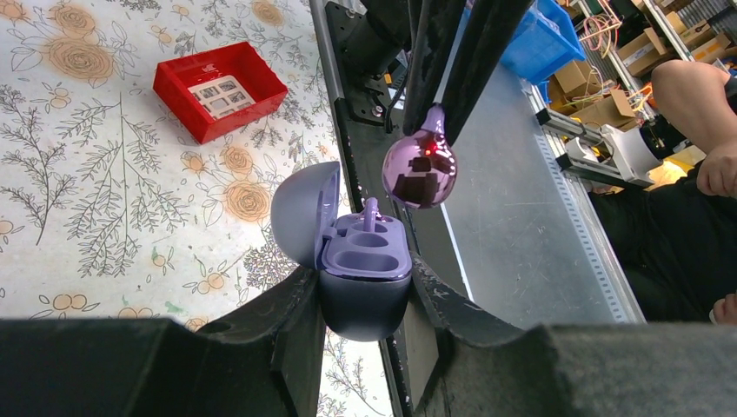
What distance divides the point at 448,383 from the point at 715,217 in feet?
3.323

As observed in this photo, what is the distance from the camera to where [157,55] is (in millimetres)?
340

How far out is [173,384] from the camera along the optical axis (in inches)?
1.52

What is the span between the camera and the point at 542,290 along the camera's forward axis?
0.527 metres

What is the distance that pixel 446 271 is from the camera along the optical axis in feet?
1.403

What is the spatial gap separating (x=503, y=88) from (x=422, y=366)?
767 mm

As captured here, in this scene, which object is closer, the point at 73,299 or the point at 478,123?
the point at 73,299

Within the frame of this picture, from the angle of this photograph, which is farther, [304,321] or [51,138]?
[51,138]

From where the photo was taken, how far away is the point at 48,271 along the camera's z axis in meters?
0.231

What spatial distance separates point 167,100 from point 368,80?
25.2 cm

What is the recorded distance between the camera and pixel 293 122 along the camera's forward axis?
0.399 metres

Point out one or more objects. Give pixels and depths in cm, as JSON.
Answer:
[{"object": "charging case", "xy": [365, 265], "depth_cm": 10.9}, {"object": "pale purple earbud", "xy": [420, 169], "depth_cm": 8.8}]

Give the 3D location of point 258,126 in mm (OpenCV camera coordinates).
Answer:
(-111, -86, 371)

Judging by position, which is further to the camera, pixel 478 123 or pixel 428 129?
pixel 478 123

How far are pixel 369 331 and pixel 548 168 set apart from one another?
0.708 metres

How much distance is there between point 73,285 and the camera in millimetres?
235

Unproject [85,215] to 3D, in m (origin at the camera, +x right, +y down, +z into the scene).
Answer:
(-0.197, 0.002, 0.255)

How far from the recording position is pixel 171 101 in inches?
12.37
